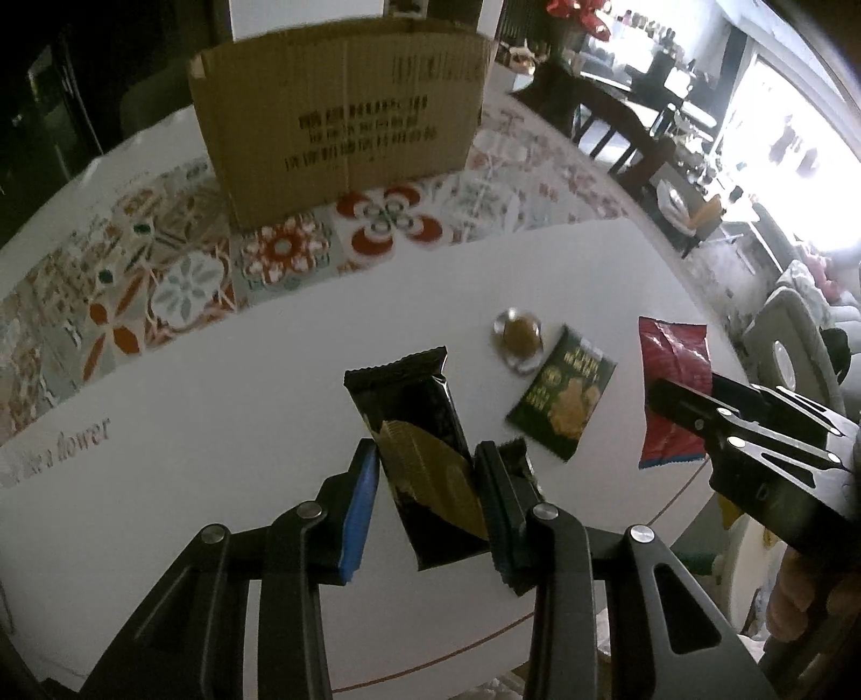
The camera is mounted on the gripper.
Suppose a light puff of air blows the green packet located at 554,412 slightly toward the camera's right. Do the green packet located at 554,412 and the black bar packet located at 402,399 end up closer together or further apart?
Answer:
further apart
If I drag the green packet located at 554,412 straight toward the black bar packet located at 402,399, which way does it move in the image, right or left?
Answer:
left
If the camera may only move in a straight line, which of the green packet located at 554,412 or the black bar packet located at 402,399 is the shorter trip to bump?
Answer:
the black bar packet
